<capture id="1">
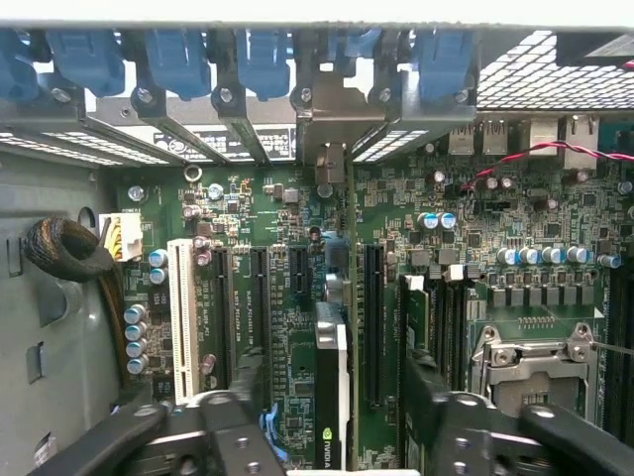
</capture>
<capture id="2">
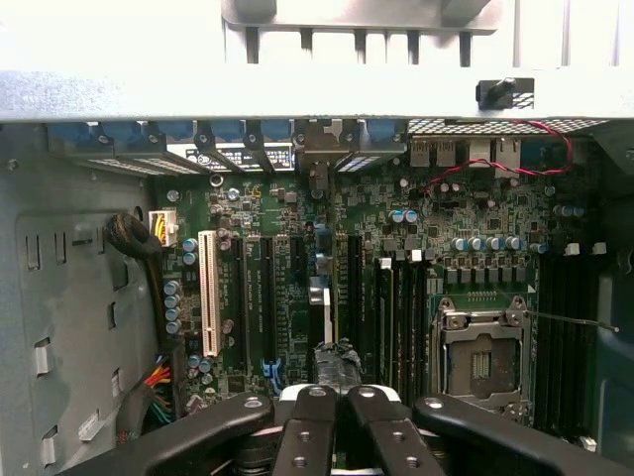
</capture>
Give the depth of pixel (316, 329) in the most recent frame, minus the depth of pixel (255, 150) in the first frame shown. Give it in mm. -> 47 mm
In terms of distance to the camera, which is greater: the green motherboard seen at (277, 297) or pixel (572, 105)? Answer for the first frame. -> the green motherboard seen at (277, 297)
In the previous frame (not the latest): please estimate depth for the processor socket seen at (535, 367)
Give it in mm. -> 219 mm
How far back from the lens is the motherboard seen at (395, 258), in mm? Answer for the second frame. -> 262 mm
